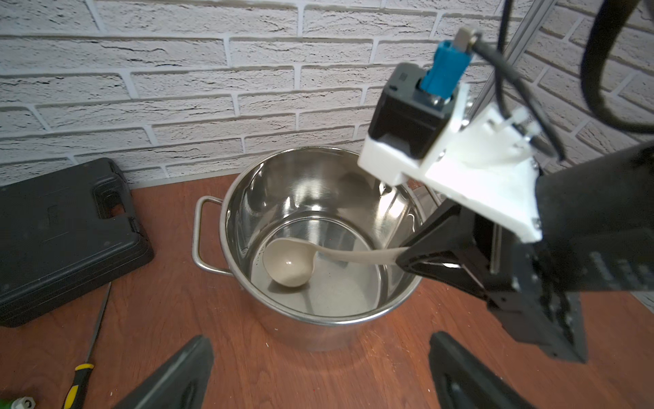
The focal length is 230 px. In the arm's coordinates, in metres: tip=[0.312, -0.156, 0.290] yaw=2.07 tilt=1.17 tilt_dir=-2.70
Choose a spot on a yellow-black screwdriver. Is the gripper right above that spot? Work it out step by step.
Yellow-black screwdriver: pixel (79, 382)
Where the gripper would land: (294, 393)
Error right in the image ~ -0.273 m
Error up in the image ~ 0.010 m
Image right, in the arm's axes = (cos(yaw), sin(yaw)) = (cos(2.07), sin(2.07)) = (-0.479, 0.878)
Image up, in the arm's axes = (-sin(yaw), cos(yaw)) = (-0.878, -0.479)
Move = error right * image right + error up * image up = -0.273 * (-0.479, 0.878) + 0.010 * (-0.878, -0.479) = (0.122, -0.244) m
Goal = tip + move = (0.312, -0.156) + (0.122, -0.244) = (0.434, -0.400) m
Length of the move = sqrt(0.122**2 + (-0.244)**2) = 0.273 m
Lined up (within 0.02 m)? 0.273 >= 0.02, so no
